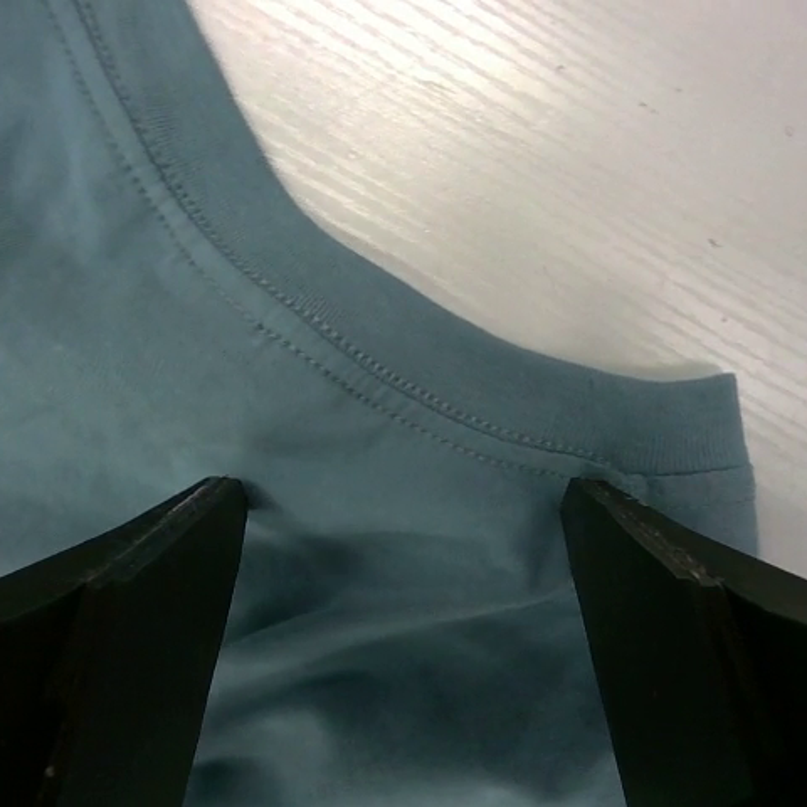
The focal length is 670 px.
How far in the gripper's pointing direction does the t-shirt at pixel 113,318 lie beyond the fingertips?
Roughly 2.5 cm
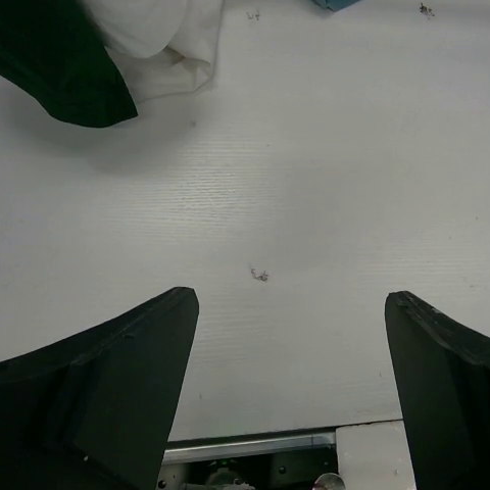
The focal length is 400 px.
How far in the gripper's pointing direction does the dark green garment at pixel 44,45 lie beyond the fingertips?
Roughly 17.1 cm
